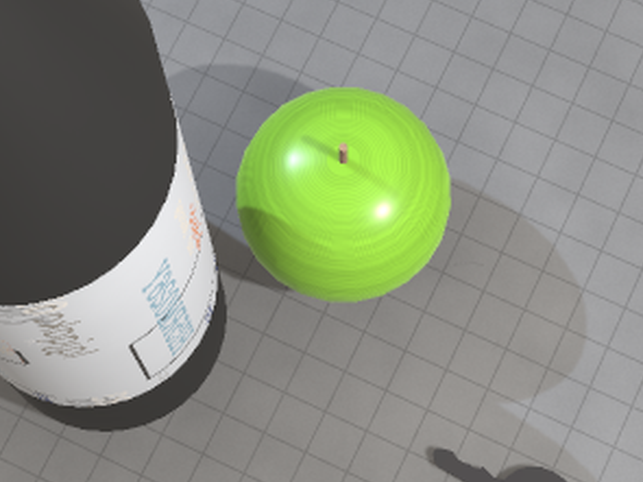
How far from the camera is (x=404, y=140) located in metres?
0.444

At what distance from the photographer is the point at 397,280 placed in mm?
453

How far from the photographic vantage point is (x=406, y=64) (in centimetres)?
51.2

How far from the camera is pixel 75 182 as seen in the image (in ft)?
0.963

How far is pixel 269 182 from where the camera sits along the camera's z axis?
44.2cm

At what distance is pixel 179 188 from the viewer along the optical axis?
35.1 cm

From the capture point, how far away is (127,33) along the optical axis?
300mm

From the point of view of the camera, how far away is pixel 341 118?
0.443 meters

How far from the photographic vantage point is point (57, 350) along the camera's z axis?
0.372 meters
